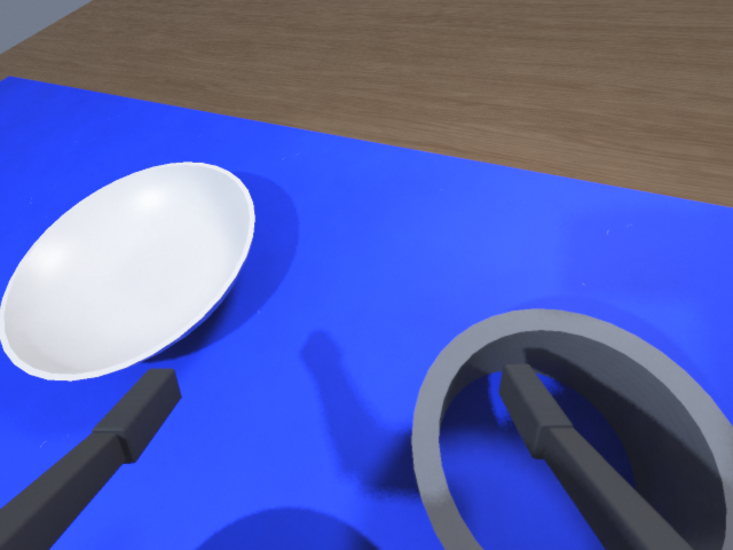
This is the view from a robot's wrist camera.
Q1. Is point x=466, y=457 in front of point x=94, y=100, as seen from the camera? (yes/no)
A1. Yes.

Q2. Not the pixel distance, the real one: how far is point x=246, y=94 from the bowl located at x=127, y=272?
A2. roughly 2142mm

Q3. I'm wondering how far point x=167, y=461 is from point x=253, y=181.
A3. Around 194mm.

